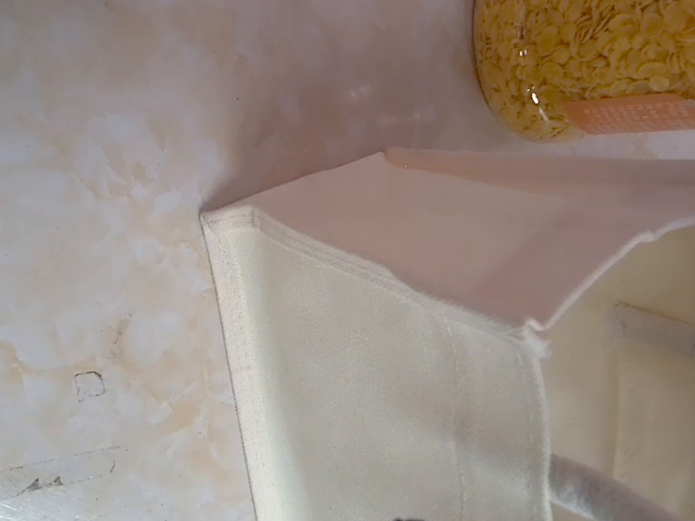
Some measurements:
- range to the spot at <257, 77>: 24.6 centimeters.
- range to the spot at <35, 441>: 18.9 centimeters.
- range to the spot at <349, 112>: 28.8 centimeters.
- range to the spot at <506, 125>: 38.0 centimeters.
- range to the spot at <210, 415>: 24.7 centimeters.
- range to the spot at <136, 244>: 21.1 centimeters.
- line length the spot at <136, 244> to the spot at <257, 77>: 9.4 centimeters.
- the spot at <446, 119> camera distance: 34.5 centimeters.
